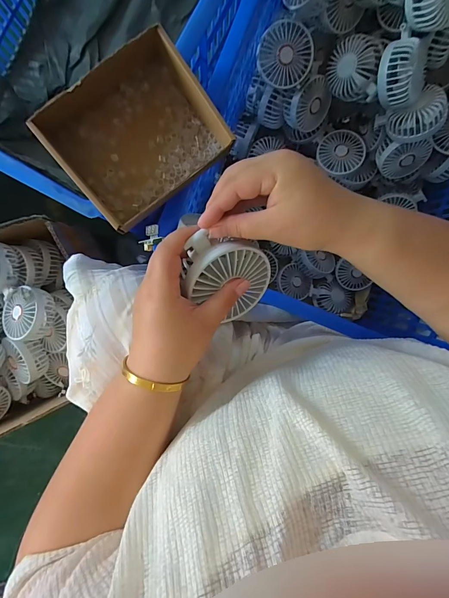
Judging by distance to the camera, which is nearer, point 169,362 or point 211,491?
point 211,491

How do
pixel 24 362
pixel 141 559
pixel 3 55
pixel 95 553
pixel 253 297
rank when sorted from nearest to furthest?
pixel 141 559, pixel 95 553, pixel 253 297, pixel 24 362, pixel 3 55

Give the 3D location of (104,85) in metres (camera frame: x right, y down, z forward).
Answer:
(-0.124, -0.221, 0.341)

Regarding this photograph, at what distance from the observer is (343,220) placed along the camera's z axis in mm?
247

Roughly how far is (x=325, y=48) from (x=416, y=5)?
150mm

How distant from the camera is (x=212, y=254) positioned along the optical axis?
285 millimetres

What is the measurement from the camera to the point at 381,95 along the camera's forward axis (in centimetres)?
47.9

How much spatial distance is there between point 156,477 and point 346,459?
155 mm

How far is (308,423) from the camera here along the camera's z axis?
0.24 meters

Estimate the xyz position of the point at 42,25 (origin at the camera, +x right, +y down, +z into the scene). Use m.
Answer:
(-0.376, -0.568, 0.682)

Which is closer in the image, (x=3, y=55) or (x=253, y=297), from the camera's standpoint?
(x=253, y=297)

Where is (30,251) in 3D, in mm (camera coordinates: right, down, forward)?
(-339, -83, 575)

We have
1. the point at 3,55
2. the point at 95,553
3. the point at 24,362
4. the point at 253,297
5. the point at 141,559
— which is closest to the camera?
the point at 141,559

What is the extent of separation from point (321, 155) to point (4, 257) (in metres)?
0.58

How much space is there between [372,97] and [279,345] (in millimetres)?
405

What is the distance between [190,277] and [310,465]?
0.571 feet

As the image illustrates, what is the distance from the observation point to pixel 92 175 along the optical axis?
373 millimetres

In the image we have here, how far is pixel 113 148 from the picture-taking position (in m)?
0.37

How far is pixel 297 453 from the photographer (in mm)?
236

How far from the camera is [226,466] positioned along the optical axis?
0.803ft

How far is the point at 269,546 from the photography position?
20.1cm

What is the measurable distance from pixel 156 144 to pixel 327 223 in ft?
0.77

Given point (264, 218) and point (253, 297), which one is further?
point (253, 297)
